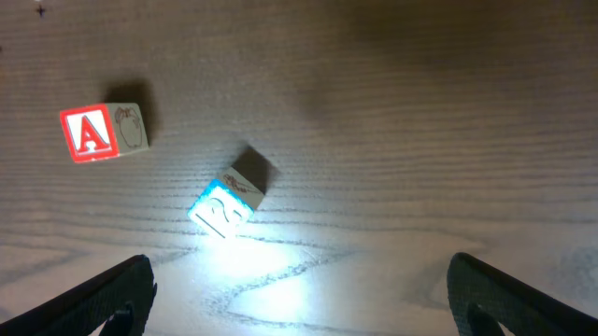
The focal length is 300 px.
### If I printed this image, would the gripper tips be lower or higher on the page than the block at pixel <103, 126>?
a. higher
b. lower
b.

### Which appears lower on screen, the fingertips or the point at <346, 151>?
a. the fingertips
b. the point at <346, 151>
a.

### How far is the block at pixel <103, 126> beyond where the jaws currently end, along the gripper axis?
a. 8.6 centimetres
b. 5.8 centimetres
a.

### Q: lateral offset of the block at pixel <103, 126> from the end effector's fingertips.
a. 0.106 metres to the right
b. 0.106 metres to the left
b.

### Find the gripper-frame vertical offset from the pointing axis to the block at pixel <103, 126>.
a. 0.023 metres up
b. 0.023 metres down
a.

